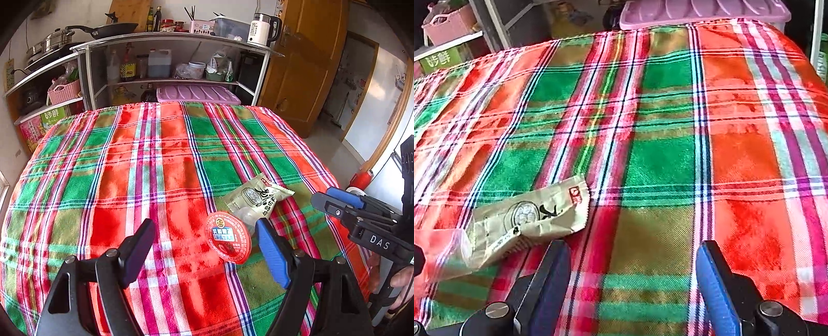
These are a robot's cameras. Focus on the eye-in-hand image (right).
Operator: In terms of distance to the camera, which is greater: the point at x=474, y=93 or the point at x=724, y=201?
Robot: point at x=474, y=93
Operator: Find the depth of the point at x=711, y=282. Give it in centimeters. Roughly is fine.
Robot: 10
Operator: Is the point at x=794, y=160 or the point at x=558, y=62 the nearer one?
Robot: point at x=794, y=160
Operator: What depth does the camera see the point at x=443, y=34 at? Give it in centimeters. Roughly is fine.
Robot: 90
